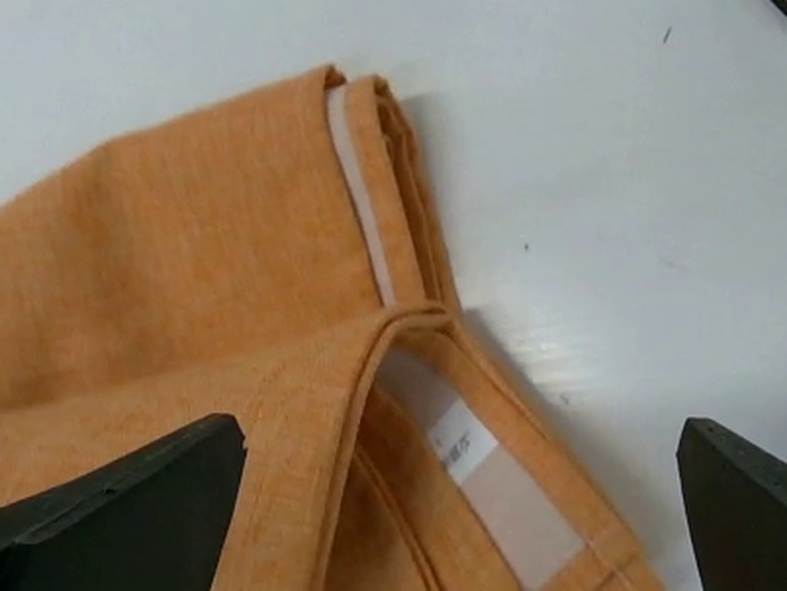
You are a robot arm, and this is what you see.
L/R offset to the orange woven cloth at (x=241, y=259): Left: 11 centimeters
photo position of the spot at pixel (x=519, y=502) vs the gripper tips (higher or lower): Lower
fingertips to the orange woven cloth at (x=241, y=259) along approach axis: 17 centimeters
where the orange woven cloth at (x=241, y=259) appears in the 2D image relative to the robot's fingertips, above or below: Above
